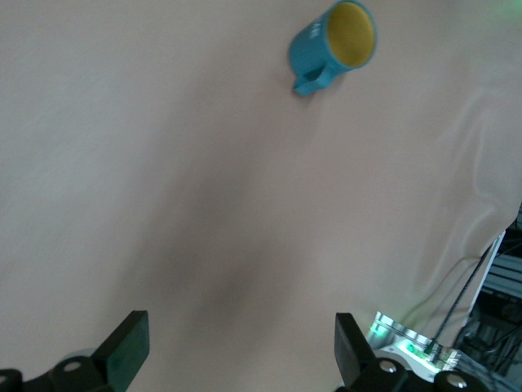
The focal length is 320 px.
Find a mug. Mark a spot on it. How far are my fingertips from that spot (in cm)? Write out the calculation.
Where the fingertips would meet: pixel (243, 318), depth ≈ 16.4 cm
Mug: pixel (316, 60), depth ≈ 40.5 cm
Forward = object depth - fingertip depth = 40.5 - 16.4 = 24.1 cm
Right of the fingertips ≈ 7.8 cm
Down from the fingertips ≈ -24.0 cm
Total distance = √(forward² + right² + down²) = √(24.1² + 7.8² + (-24.0)²) = 34.9 cm
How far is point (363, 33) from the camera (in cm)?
41.5
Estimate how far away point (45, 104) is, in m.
0.343
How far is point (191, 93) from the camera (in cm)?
40.6
